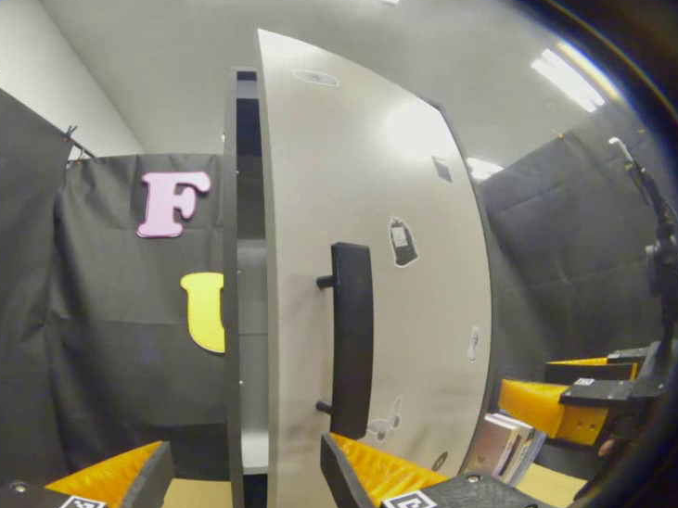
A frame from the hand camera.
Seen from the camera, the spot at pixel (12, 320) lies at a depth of 43 cm.
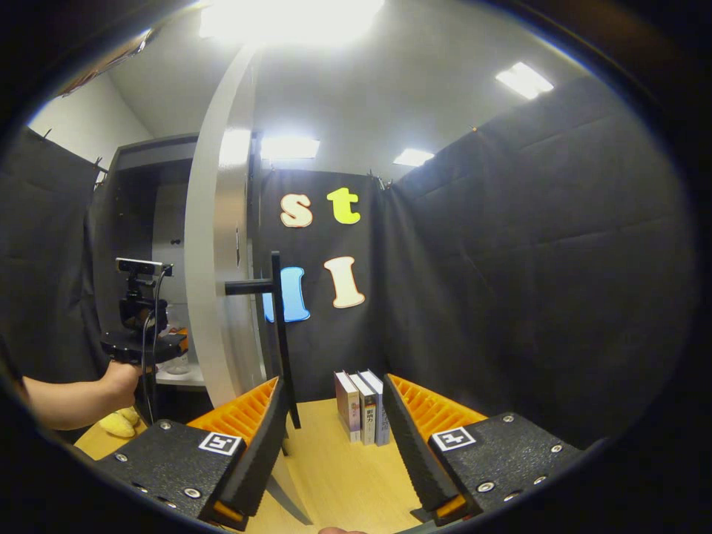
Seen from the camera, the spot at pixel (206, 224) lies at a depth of 12 cm.
